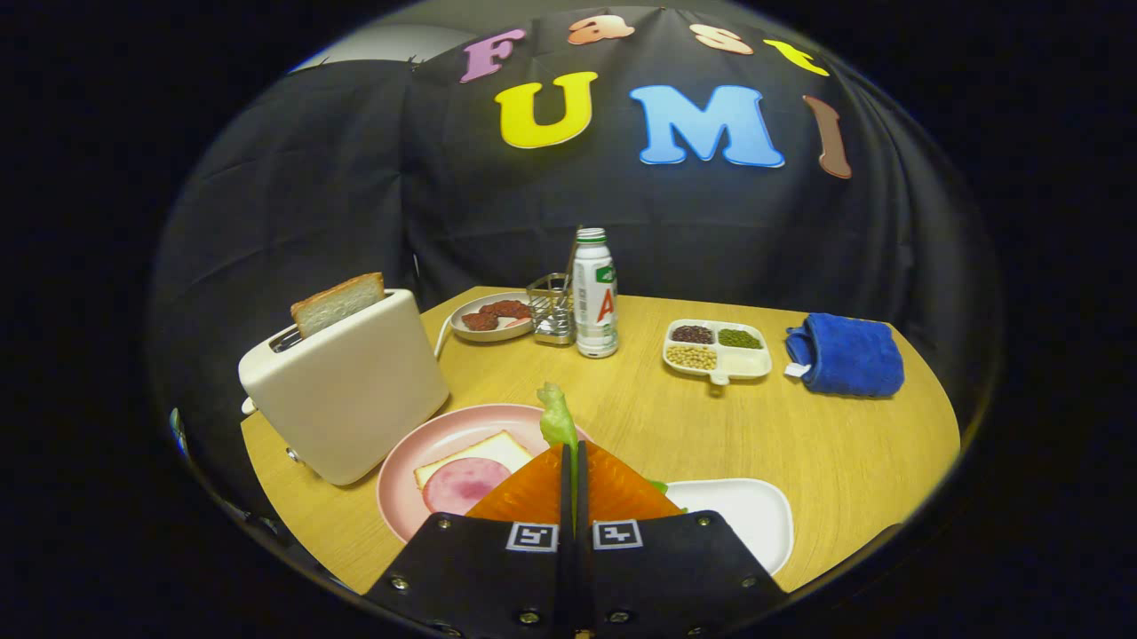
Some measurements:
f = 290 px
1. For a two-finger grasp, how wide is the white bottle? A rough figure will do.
6 centimetres
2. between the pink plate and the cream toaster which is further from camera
The pink plate
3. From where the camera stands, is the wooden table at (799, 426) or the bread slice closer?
The bread slice
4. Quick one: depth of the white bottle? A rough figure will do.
38 centimetres
